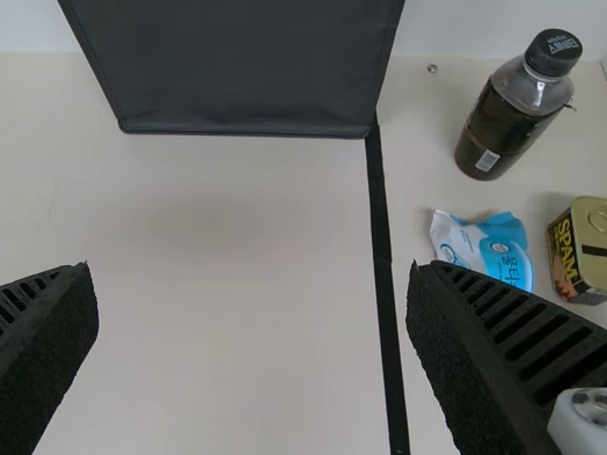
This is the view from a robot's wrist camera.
Q: How much length does the dark bottle have? Give it in centimeters. A rough figure will do.
A: 17 centimetres
Q: 17 centimetres wide hole, the dark bottle pass or not
A: yep
Q: Camera-to-can range? Give it in centimeters. A rough figure will do.
A: 44 centimetres
